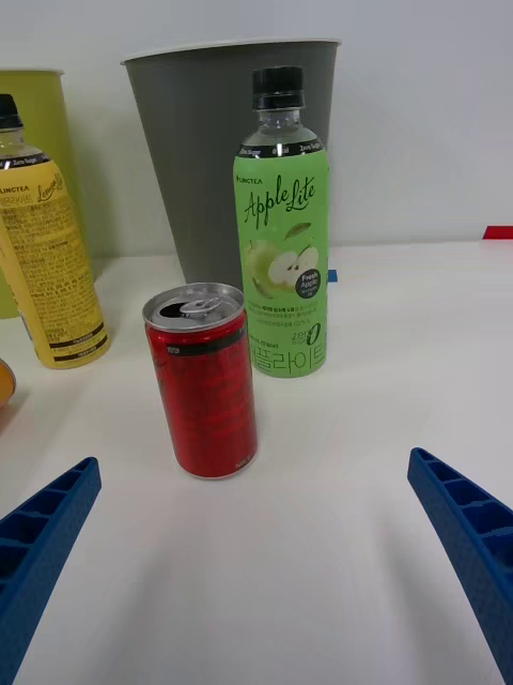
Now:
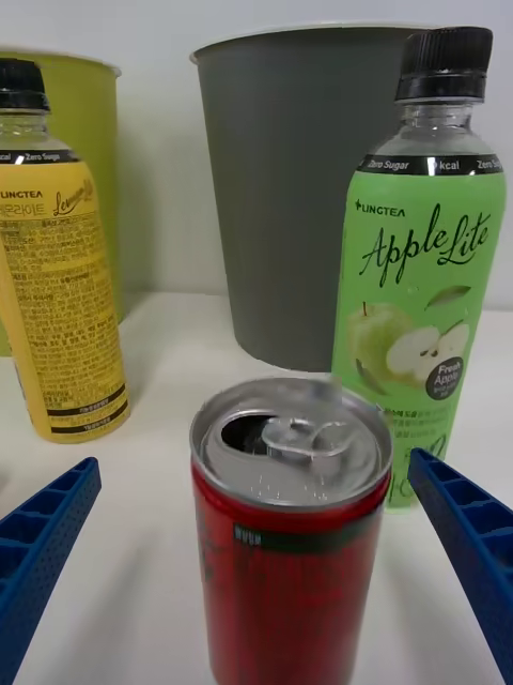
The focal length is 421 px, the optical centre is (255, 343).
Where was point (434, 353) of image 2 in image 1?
[296, 267]
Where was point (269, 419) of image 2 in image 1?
[185, 304]
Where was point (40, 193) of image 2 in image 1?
[26, 187]
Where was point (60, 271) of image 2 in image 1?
[47, 241]
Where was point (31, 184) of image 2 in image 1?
[20, 181]
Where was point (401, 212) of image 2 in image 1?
[260, 181]
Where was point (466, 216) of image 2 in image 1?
[297, 180]
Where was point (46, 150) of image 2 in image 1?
[26, 156]
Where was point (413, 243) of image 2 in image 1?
[269, 199]
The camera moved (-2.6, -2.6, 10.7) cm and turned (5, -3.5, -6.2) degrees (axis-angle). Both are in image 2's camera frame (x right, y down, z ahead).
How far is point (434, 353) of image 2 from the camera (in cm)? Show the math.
In image 1: (296, 267)
Lens distortion: small
With the camera's turn undone = (296, 267) rotated by (-5, 3.5, 6.2) degrees = (327, 310)
Disparity in x = 327 - 434 = -107 px
Pixels from centre = 327 - 255 = 72 px
Depth = (focal length · move right - pixels from centre · move ahead) / disparity = (421 · (-2.6) - 72 · 10.7) / (-107) = (-1094.6 - 770.4) / (-107) = -1865 / (-107) = 17.4 cm
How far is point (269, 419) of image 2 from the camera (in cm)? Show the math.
In image 1: (185, 304)
Lens distortion: small
With the camera's turn undone = (185, 304) rotated by (-5, 3.5, 6.2) degrees = (214, 335)
Disparity in y = 335 - 419 = -84 px
Pixels from centre = 335 - 343 = -8 px
Depth = (focal length · move down - pixels from centre · move ahead) / disparity = (421 · (-2.6) - (-8) · 10.7) / (-84) = (-1094.6 - (-85.6)) / (-84) = -1009 / (-84) = 12.0 cm
